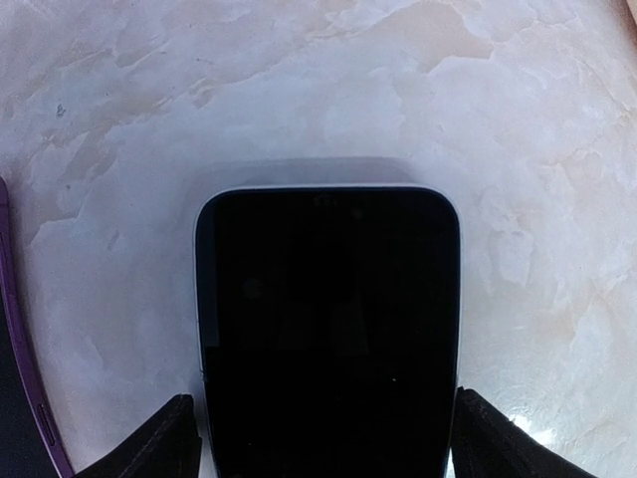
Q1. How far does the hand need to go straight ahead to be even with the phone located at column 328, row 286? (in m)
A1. 0.011 m forward.

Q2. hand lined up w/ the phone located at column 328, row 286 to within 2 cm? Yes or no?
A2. no

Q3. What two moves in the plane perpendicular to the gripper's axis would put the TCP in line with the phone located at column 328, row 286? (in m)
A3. 0.001 m right, 0.038 m up.

